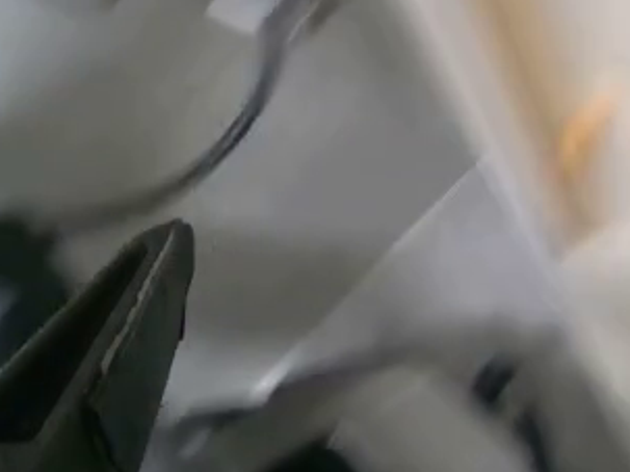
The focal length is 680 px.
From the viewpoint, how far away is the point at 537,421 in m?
0.76

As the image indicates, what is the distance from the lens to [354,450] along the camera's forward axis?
0.81 m

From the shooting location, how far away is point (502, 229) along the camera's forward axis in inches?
35.27

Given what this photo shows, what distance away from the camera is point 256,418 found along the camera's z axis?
873 millimetres

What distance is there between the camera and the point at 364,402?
83.4 centimetres

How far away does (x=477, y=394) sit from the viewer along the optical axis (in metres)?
0.81

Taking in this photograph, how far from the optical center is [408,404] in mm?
816

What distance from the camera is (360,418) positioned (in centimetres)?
82.7
